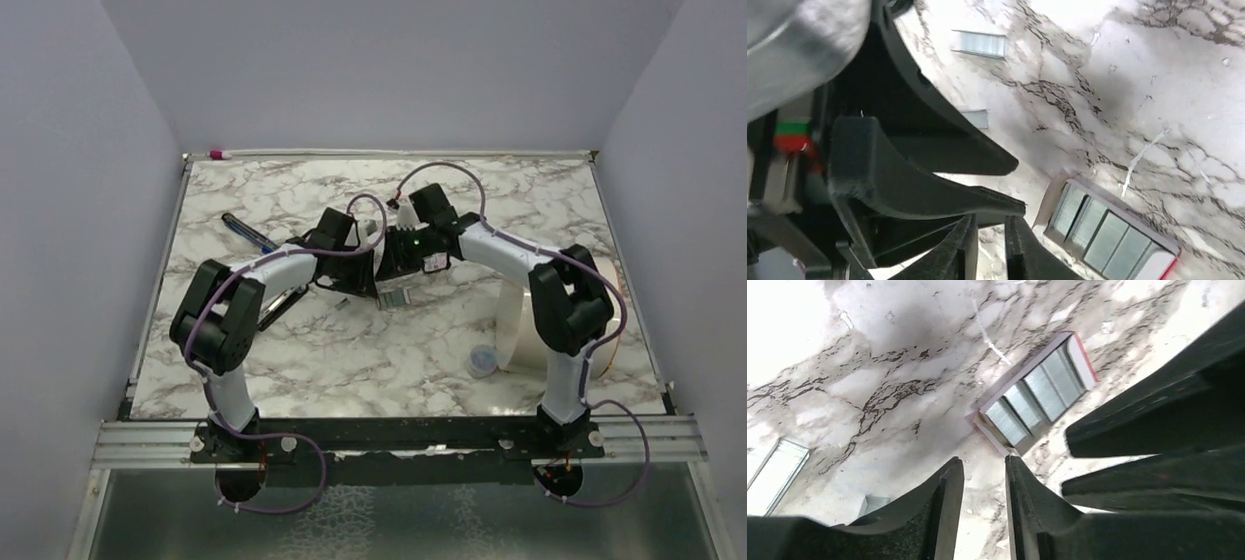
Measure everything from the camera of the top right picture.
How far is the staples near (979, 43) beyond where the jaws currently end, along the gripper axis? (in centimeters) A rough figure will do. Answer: The fingertips would draw even with the staples near (979, 43) after a forward move of 12 cm.
